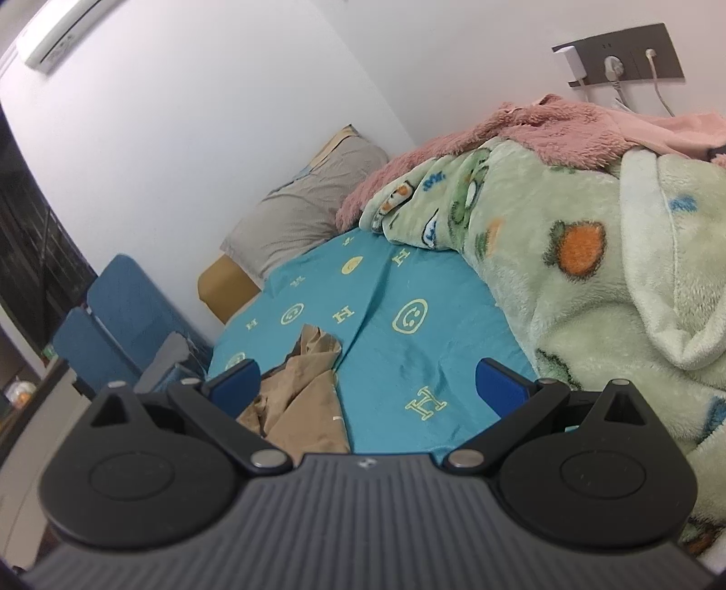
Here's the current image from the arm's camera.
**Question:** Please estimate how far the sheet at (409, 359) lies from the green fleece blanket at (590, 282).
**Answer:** Around 0.317 meters.

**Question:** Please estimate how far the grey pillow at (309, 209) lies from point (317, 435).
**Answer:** Around 0.881 meters.

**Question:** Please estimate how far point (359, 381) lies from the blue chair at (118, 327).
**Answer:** Around 1.399 meters.

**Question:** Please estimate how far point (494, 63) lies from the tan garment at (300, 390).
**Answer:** Around 0.785 meters.

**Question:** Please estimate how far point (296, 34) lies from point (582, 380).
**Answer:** Around 1.513 meters.

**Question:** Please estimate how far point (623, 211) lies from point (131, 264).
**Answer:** Around 1.636 meters.

